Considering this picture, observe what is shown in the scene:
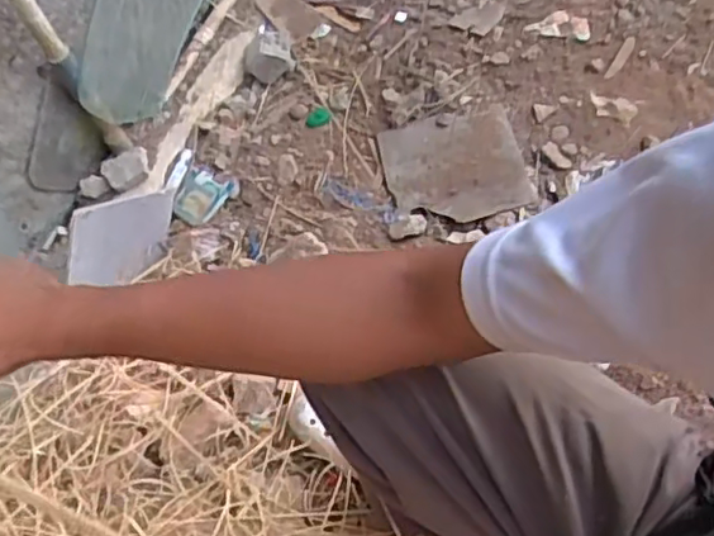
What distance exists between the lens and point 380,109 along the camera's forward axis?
1.251 meters

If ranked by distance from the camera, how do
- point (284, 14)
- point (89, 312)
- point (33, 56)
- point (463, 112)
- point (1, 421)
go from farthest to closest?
point (284, 14), point (463, 112), point (33, 56), point (1, 421), point (89, 312)

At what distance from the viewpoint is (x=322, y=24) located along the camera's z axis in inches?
54.28

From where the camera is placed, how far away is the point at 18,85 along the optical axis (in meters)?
1.085

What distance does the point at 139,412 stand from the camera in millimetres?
997

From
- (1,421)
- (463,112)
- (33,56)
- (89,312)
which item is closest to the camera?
(89,312)

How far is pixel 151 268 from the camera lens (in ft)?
3.736

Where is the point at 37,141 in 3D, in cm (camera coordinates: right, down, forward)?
(-45.5, -18.2, 112.0)

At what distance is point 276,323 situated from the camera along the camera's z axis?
465 millimetres

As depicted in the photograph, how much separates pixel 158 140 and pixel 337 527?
70.1cm

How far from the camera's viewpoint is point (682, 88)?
3.960 ft

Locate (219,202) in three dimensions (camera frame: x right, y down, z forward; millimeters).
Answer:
(-212, -103, 1196)

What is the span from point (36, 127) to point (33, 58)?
3.70 inches

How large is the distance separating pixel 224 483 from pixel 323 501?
11.3cm

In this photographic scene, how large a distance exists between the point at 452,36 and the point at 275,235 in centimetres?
49.7

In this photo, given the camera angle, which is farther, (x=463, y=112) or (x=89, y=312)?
(x=463, y=112)

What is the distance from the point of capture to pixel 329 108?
1280 millimetres

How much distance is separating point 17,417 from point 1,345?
0.513 meters

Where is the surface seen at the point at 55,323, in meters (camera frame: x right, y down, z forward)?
(-0.183, 0.034, 0.480)

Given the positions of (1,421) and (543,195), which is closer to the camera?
(1,421)

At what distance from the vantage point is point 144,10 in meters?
1.239

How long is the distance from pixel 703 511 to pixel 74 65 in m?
0.995

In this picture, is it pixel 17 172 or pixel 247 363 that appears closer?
pixel 247 363
